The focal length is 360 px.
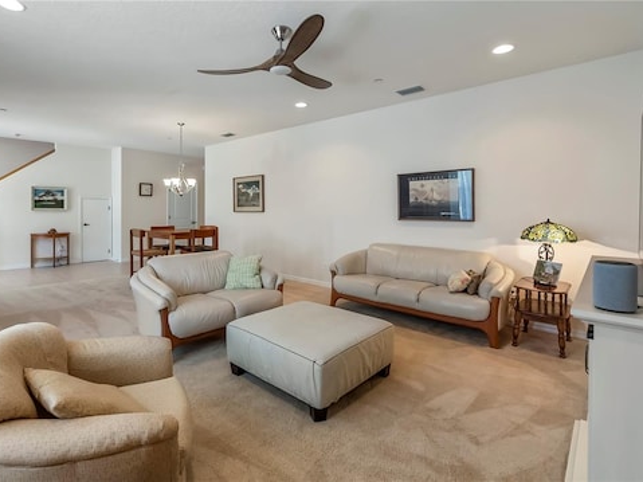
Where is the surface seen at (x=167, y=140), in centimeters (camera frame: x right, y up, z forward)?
(-319, 207, 709)

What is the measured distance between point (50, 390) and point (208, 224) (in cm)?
707

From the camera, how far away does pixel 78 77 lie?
11.8 ft

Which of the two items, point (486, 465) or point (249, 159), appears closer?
point (486, 465)

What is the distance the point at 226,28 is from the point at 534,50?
107 inches

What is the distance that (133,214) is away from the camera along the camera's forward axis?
8.32 m

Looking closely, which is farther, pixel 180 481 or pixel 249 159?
pixel 249 159

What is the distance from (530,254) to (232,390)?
3.48 metres

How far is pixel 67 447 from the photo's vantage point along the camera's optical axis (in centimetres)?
95

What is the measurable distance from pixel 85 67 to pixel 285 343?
3354mm

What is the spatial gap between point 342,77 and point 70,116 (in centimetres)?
423

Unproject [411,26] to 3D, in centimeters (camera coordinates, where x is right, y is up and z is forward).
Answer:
(68, 167, 289)

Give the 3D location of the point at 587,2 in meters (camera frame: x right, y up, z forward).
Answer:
(1.82, 1.66, 2.72)

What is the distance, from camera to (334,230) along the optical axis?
19.0 feet

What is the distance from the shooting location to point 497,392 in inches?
107

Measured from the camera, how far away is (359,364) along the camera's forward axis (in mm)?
2474

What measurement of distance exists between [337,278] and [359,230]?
3.68 ft

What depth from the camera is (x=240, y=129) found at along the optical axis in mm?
6236

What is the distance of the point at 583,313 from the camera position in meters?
1.30

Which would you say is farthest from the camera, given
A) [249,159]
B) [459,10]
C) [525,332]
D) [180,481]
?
[249,159]

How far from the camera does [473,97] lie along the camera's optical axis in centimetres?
445

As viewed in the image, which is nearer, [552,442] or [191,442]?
[191,442]

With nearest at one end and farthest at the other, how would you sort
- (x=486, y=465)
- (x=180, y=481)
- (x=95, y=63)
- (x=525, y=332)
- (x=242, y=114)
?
1. (x=180, y=481)
2. (x=486, y=465)
3. (x=95, y=63)
4. (x=525, y=332)
5. (x=242, y=114)
